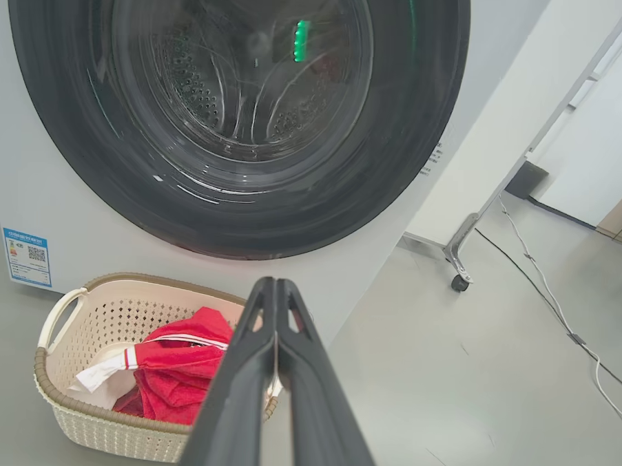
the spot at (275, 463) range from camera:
464 millimetres
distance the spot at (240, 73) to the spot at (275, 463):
540 millimetres
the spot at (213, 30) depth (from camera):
403 millimetres
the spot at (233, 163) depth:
453 millimetres
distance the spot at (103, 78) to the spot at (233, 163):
178 millimetres
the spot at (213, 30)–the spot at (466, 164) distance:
920 millimetres
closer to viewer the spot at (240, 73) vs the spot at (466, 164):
the spot at (240, 73)
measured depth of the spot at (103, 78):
374 millimetres
